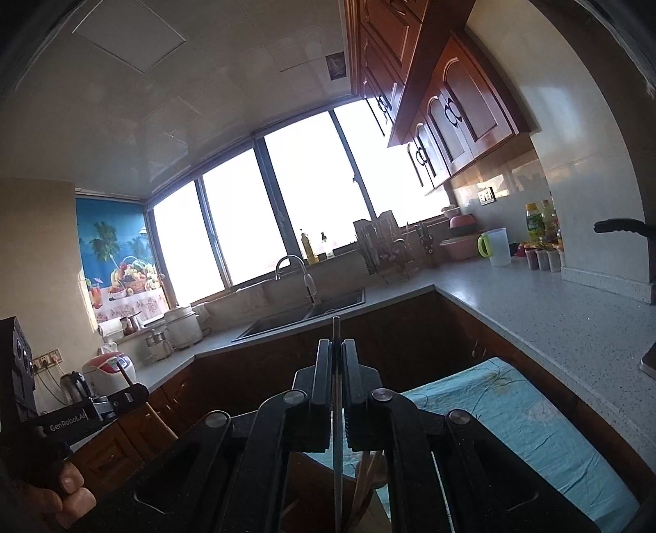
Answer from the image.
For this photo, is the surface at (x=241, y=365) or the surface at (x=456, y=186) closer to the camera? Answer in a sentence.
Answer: Comparing how far the surface at (x=241, y=365) and the surface at (x=456, y=186) are from the camera, the nearer is the surface at (x=241, y=365).
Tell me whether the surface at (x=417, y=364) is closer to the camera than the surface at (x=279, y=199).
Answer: Yep
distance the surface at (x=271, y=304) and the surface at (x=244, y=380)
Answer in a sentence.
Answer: A straight line from the surface at (x=271, y=304) to the surface at (x=244, y=380) would be 0.6m long.
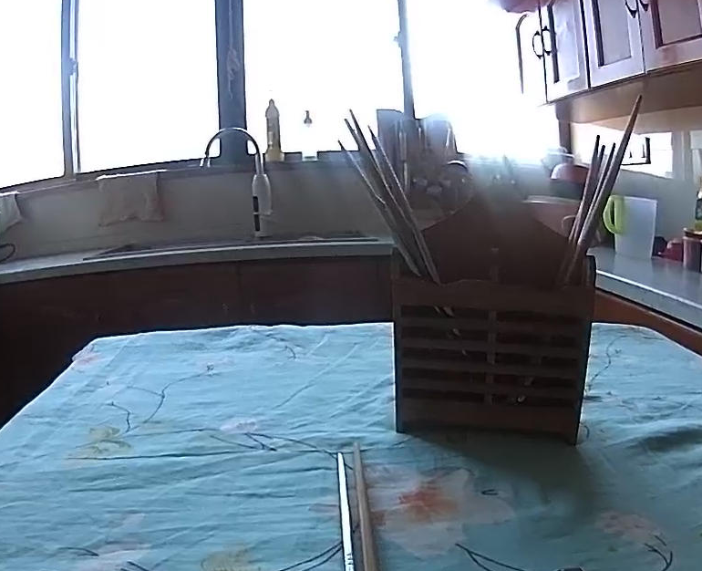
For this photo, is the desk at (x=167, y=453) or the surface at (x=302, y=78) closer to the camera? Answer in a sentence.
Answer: Comparing how far the desk at (x=167, y=453) and the surface at (x=302, y=78) are from the camera, the nearer is the desk at (x=167, y=453).
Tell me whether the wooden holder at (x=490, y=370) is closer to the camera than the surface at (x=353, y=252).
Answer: Yep
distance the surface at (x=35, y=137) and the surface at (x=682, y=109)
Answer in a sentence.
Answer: A straight line from the surface at (x=35, y=137) to the surface at (x=682, y=109) would be 2.3m long.
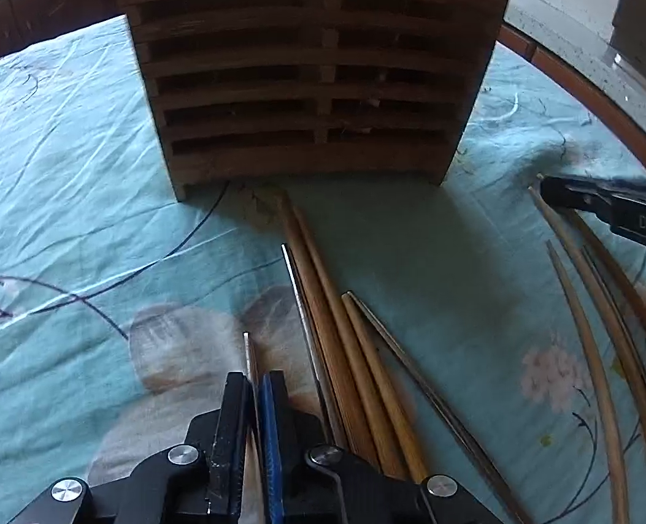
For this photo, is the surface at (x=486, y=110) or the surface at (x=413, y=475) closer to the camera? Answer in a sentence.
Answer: Comparing how far the surface at (x=486, y=110) and the surface at (x=413, y=475) are from the camera, the nearer is the surface at (x=413, y=475).
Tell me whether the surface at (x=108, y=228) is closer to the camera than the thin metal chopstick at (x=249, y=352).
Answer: Nope
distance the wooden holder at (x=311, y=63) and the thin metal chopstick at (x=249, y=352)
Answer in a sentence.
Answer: A straight line from the wooden holder at (x=311, y=63) to the thin metal chopstick at (x=249, y=352) would be 0.1m long.
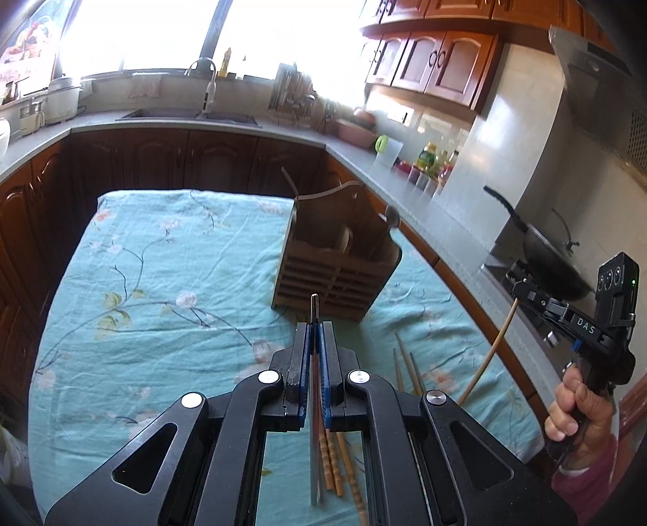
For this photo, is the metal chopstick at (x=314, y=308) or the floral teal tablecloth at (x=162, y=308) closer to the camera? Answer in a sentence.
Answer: Comparing how far the metal chopstick at (x=314, y=308) and the floral teal tablecloth at (x=162, y=308) are from the camera, the nearer is the metal chopstick.
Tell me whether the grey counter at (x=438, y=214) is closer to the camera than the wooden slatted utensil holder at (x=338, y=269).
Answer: Nope
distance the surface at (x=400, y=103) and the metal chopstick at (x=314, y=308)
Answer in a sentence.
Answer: A straight line from the surface at (x=400, y=103) to the metal chopstick at (x=314, y=308) would be 1.8m long.
